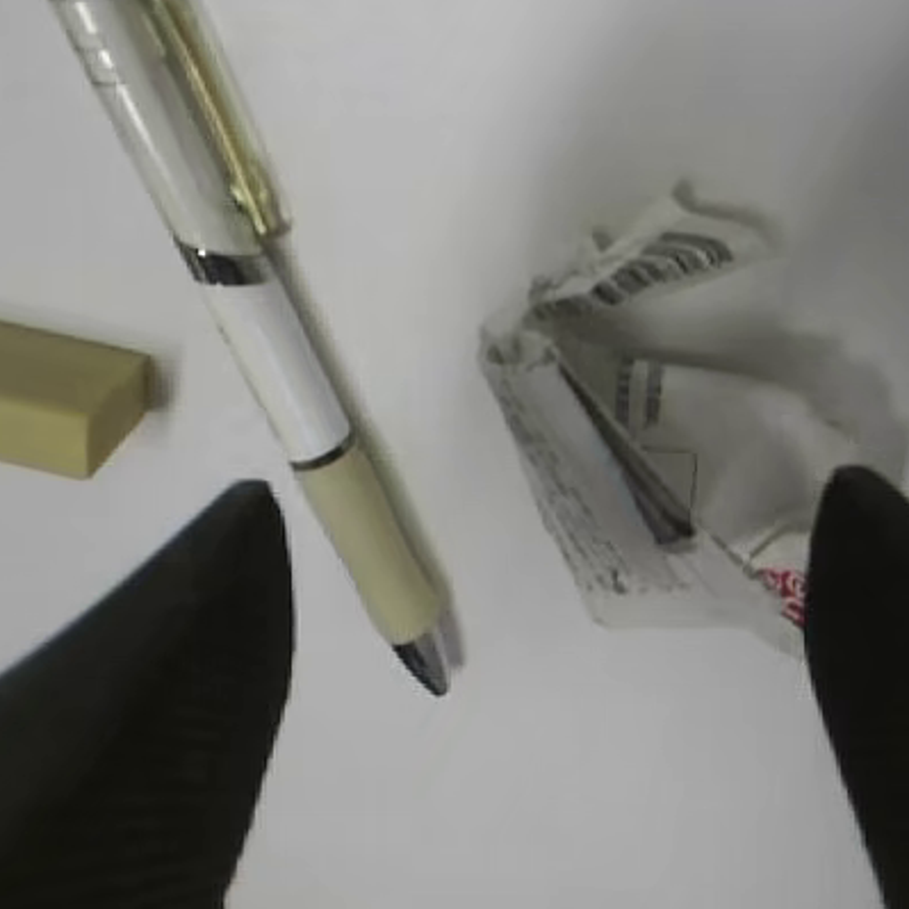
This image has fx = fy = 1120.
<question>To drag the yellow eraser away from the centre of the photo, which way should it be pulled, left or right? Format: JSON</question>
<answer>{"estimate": "left"}</answer>
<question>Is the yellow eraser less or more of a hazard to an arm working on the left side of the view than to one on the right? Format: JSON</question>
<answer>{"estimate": "more"}</answer>
